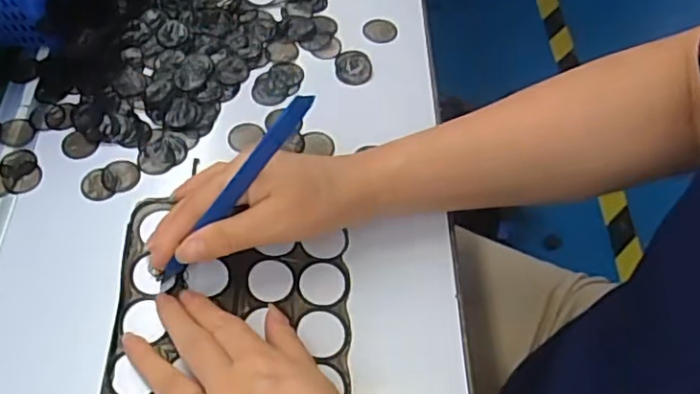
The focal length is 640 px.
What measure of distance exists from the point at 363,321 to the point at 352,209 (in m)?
0.070

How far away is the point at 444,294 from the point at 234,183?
0.493ft

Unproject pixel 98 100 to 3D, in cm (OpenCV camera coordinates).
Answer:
(-19.5, -7.6, 46.8)

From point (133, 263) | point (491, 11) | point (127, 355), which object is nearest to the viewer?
point (127, 355)

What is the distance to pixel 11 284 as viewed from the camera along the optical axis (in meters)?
0.379

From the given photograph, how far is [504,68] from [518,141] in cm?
125.5

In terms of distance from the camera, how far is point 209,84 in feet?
1.599

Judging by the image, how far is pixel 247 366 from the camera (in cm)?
32.6

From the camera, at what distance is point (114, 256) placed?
0.402 metres

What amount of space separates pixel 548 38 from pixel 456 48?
23.3cm

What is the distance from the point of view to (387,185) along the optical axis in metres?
0.388

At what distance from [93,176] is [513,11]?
4.624 ft

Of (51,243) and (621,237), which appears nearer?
(51,243)

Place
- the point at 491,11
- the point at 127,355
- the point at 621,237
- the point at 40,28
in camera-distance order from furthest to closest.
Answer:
the point at 491,11, the point at 621,237, the point at 40,28, the point at 127,355

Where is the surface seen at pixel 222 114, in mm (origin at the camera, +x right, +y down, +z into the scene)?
(-97, -63, 476)

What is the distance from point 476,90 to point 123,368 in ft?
4.343

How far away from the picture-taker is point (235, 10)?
538 millimetres

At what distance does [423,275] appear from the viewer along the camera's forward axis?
41.7 cm

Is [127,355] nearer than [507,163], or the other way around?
[127,355]

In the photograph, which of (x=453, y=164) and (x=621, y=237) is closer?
(x=453, y=164)

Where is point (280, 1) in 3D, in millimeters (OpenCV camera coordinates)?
(-62, -171, 550)

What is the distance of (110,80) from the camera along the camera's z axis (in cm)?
48.1

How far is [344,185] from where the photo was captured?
378 mm
